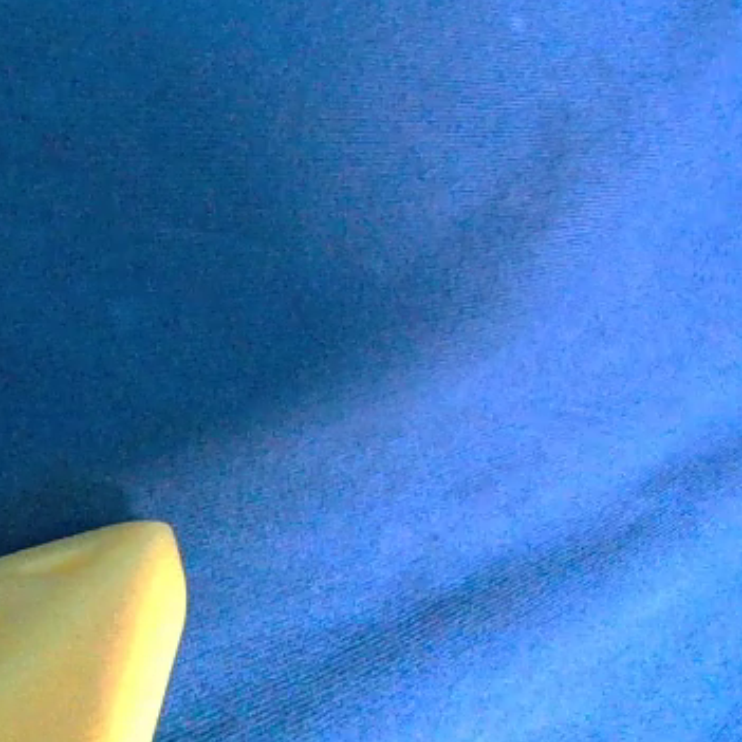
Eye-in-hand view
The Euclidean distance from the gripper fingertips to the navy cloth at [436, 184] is 57 millimeters.
